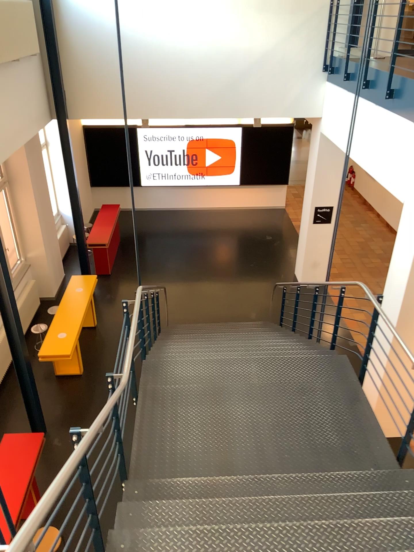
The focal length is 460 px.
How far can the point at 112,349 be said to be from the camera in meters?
3.64

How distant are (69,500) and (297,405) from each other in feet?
8.57

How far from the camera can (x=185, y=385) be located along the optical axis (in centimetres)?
443

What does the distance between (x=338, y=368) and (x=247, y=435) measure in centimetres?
131

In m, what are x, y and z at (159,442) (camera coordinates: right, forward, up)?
(-0.39, 3.81, -1.43)

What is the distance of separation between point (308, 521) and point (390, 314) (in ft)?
5.55

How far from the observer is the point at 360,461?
361 cm

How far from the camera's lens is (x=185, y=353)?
4.90m

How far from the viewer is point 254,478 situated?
333 cm

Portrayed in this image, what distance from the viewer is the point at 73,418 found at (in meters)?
2.40

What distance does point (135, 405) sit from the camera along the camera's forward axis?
4.19 metres

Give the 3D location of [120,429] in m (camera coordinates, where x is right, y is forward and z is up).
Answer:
(-0.63, 3.37, -1.17)

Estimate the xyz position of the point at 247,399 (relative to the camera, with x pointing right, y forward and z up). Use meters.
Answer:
(0.39, 4.28, -1.20)

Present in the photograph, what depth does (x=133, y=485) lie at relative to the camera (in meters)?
3.24

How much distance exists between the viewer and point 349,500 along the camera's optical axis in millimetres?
3043

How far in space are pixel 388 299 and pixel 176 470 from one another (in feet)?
7.06
